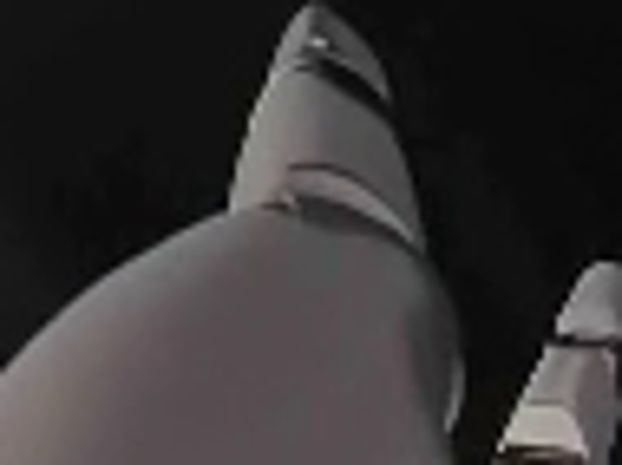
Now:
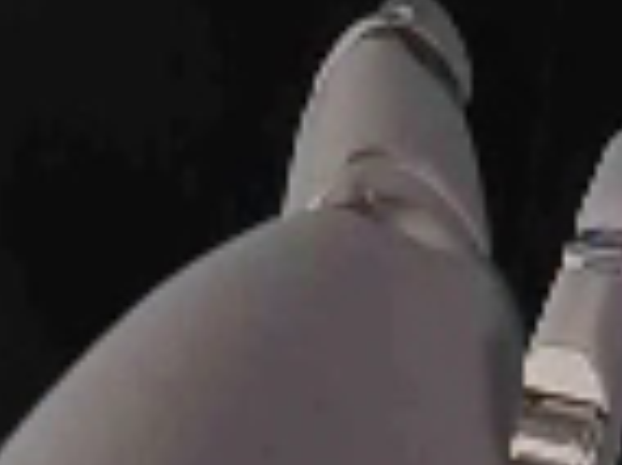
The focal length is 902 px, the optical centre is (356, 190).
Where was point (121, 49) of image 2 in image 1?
[210, 44]
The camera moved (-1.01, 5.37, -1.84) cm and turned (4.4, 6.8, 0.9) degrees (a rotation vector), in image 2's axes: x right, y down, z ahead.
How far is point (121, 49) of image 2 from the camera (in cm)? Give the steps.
Match in image 1: (210, 44)
Lens distortion: too large to triangulate
Estimated depth: about 69.0 cm
